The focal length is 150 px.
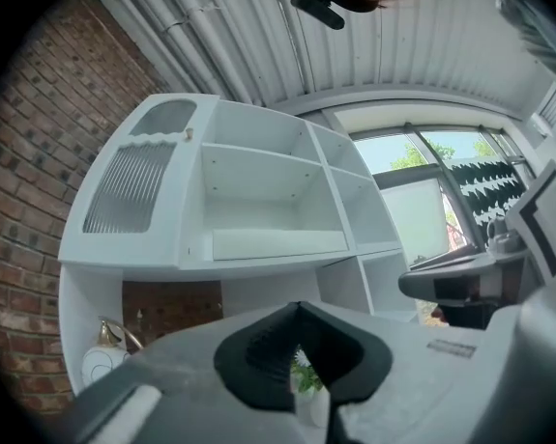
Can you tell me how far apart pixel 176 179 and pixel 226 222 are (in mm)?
274

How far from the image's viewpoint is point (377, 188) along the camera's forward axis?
1.781 feet

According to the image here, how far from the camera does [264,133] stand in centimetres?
63.1

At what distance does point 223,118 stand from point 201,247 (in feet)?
1.73

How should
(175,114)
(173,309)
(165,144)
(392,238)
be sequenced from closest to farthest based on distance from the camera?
(165,144) → (175,114) → (392,238) → (173,309)

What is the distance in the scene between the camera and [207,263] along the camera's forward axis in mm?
242

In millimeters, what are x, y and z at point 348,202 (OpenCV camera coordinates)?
(362, -105, 697)

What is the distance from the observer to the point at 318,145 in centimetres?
53.0

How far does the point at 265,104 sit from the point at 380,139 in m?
1.31

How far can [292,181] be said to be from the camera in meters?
0.53

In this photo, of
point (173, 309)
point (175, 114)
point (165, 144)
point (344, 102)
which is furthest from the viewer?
point (344, 102)

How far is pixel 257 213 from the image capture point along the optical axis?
1.906 ft

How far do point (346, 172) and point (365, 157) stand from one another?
1.10m

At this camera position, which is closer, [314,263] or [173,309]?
[314,263]

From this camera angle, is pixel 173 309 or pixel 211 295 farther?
pixel 211 295

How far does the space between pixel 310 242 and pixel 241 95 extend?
120.6 cm

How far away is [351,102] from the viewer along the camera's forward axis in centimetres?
113.2

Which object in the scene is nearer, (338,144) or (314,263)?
(314,263)

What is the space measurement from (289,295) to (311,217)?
493 mm

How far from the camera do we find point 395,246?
42.2 centimetres

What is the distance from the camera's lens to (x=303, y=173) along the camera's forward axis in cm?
49.0

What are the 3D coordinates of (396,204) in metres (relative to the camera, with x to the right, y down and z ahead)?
(1.013, -0.163, 1.017)

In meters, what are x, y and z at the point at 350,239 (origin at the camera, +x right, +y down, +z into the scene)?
(0.196, 0.048, 0.365)
